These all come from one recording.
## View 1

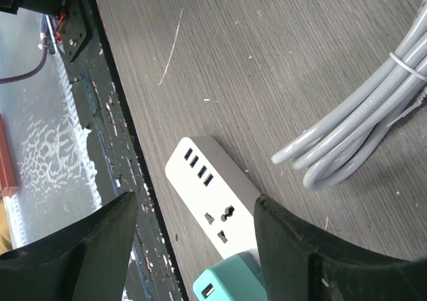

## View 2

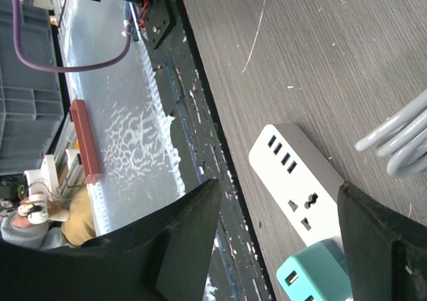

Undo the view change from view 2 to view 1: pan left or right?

left

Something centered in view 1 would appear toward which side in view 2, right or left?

right

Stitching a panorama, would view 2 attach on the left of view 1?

yes

